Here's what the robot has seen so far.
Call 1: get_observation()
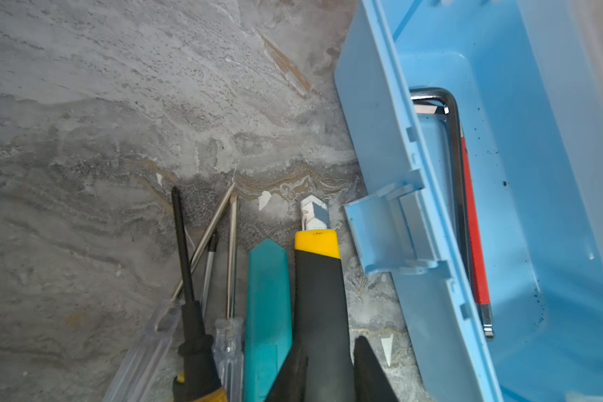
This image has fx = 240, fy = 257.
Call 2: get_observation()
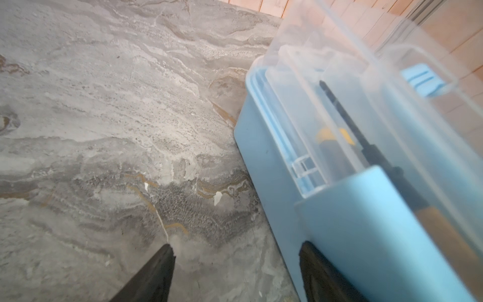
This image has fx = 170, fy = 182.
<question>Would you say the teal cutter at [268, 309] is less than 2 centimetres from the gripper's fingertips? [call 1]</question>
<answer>no</answer>
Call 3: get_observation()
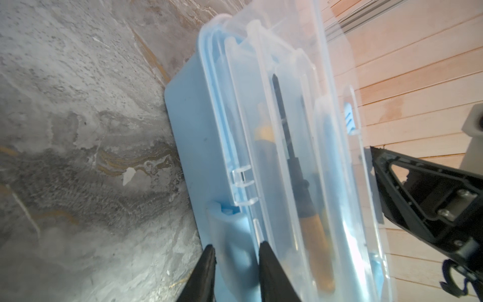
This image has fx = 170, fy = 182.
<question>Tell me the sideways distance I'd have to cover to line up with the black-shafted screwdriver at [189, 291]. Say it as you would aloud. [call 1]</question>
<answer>left: eight centimetres</answer>
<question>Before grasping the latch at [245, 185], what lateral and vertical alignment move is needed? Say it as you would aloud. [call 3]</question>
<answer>right: one centimetre; up: three centimetres</answer>
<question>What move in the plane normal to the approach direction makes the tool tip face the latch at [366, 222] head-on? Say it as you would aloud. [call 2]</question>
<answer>right: five centimetres; up: four centimetres</answer>
